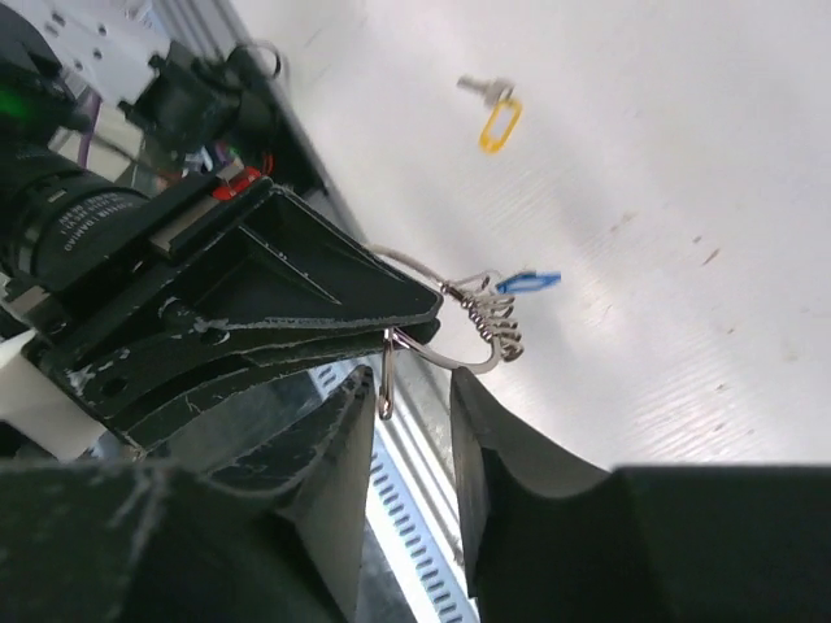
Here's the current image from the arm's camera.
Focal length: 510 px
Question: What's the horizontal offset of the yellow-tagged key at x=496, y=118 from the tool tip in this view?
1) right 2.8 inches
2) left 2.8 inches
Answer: 1) right 2.8 inches

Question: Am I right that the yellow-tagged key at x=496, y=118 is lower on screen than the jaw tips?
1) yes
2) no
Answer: 2) no

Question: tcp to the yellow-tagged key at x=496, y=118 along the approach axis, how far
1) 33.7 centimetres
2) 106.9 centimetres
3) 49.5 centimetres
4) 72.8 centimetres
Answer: 1) 33.7 centimetres

